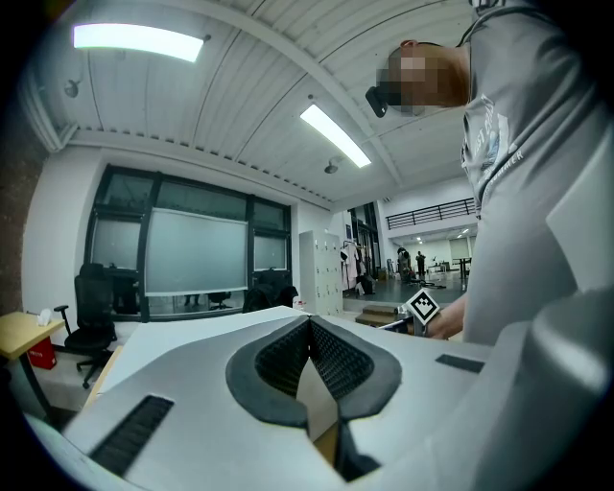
Quick one: depth of pixel (405, 242), in m? A rough figure will do.
5.7
In terms of distance to the camera, which is greater: pixel (426, 144) or pixel (271, 247)?
pixel (271, 247)
What distance separates pixel (243, 237) from the camera, in m? A rough figure will do.
2.6
From this vantage point, how far off is pixel (380, 143), in m? A rough figure will do.
1.7
What depth would a depth sensor at the camera report for pixel (230, 202), in m? A rough figure will do.
2.6
Depth reading at pixel (187, 226), in m? A rough figure will do.
1.9
